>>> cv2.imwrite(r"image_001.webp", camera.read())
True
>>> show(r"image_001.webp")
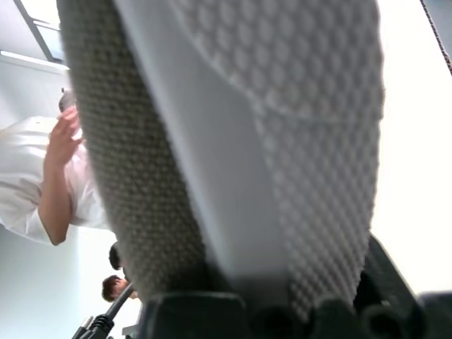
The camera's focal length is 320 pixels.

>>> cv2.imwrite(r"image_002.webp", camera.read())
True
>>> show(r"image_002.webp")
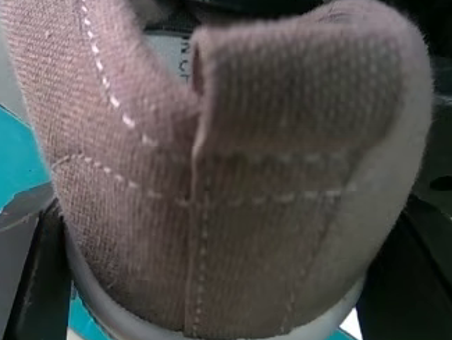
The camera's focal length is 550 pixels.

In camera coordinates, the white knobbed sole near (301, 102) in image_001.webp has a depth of 0.06 meters.
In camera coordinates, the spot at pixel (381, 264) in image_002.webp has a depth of 0.09 meters.
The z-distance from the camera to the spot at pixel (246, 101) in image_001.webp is 0.05 meters.
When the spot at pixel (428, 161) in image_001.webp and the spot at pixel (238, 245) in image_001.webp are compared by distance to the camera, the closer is the spot at pixel (238, 245) in image_001.webp.
